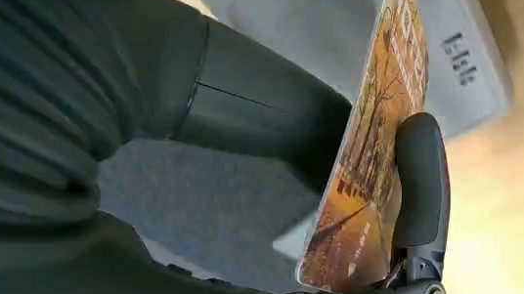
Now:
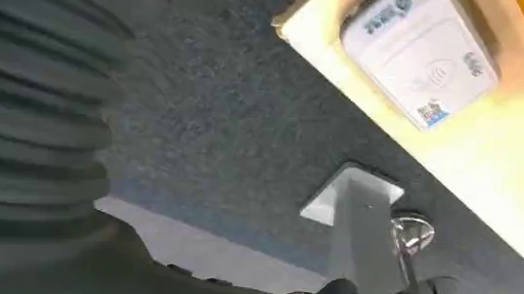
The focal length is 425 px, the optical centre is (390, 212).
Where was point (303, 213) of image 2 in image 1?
[276, 246]
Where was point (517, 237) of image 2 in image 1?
out of view
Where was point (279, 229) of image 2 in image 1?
[248, 259]
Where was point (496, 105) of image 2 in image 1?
[500, 152]
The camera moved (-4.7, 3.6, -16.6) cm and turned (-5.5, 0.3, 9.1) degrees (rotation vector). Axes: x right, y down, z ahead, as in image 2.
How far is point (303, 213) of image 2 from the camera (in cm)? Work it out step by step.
Same point in image 1: (276, 246)
Lens distortion: small
Without the rotation = (276, 246) rotated by (5.5, -0.3, -9.1) degrees = (278, 223)
Disparity in x = 278 - 303 = -25 px
Pixels from centre = 278 - 390 = -112 px
Depth = (focal length * move right - pixels from centre * move ahead) / disparity = (425 * (-4.7) - (-112) * (-16.6)) / (-25) = (-1997.5 - 1859.2) / (-25) = -3856.7 / (-25) = 154.3 cm
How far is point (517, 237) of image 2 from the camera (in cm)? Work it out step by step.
Same point in image 1: out of view, so can't triangulate
Depth ~ 61.1 cm
